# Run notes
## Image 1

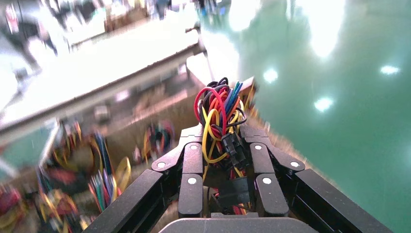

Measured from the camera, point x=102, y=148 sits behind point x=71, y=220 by 68 millimetres.
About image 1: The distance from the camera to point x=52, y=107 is 886 millimetres.
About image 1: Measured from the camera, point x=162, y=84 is 1624 millimetres away.
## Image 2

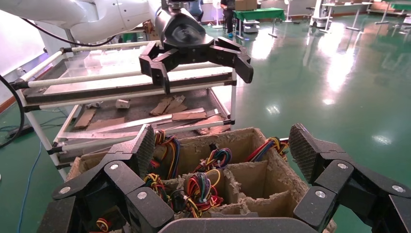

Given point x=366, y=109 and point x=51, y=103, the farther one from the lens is point x=366, y=109.
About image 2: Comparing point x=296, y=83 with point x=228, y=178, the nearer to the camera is point x=228, y=178.
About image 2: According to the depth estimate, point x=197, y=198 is 328 millimetres from the camera.
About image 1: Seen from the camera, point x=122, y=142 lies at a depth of 329 millimetres.
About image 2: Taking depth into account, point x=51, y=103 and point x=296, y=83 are 2567 millimetres apart.
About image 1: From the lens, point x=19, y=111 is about 921 millimetres away.
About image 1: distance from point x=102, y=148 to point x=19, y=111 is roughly 923 millimetres
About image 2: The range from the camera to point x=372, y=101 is 2270 millimetres.
